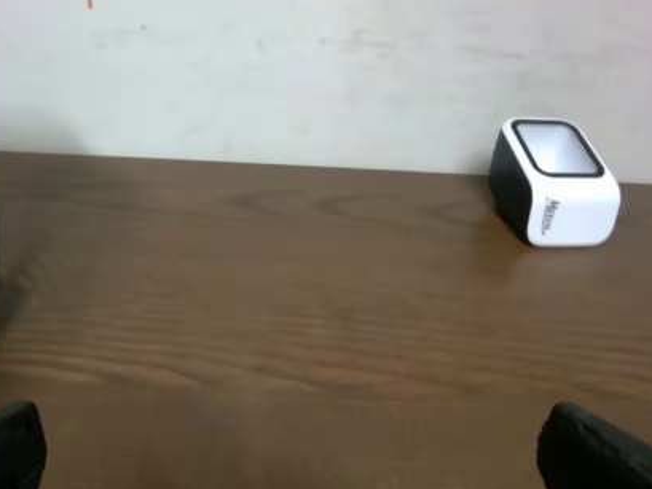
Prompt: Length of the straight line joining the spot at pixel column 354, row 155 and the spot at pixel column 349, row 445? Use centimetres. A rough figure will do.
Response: ~40 cm

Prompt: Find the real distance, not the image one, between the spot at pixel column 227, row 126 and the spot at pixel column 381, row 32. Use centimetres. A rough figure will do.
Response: ~20 cm

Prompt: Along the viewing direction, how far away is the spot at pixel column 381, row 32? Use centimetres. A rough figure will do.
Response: ~55 cm

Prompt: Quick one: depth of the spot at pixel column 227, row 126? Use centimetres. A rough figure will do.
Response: ~59 cm

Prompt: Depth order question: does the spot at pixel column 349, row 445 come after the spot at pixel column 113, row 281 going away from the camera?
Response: Nope

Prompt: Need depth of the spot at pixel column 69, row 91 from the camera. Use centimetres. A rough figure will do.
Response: ~56 cm

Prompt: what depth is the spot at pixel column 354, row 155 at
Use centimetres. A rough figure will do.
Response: ~62 cm

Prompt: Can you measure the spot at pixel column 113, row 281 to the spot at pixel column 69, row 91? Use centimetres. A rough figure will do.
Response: ~29 cm

